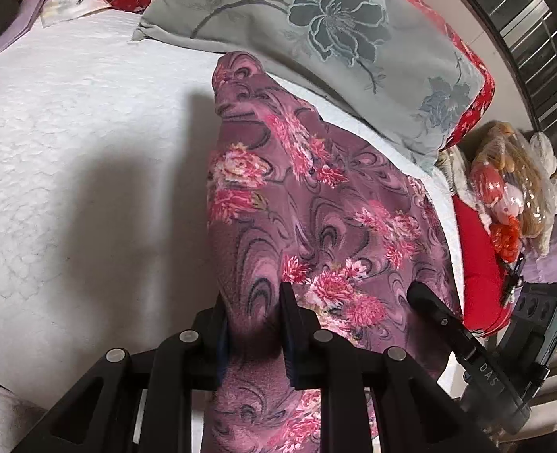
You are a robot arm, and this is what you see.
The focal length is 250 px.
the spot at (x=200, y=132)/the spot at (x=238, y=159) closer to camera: spot at (x=238, y=159)
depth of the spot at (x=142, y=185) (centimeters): 19
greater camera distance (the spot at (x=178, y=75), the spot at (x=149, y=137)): spot at (x=178, y=75)
